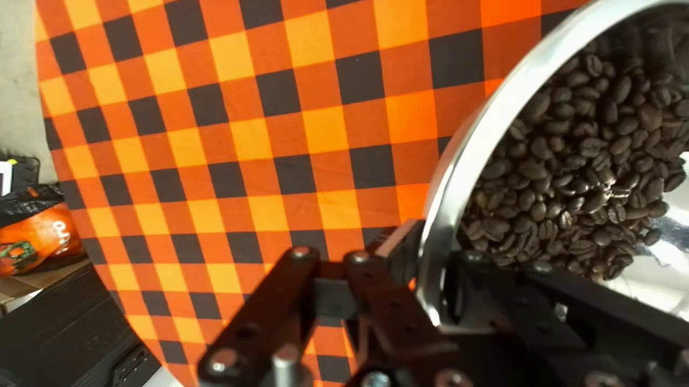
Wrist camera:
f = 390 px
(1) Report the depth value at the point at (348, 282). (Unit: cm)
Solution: 11.5cm.
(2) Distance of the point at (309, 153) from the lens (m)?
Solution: 0.387m.
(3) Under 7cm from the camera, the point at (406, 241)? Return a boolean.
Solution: False
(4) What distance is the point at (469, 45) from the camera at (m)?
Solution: 0.311m.
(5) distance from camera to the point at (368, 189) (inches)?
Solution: 15.0in.
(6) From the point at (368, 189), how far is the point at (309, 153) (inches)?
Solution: 2.7in.
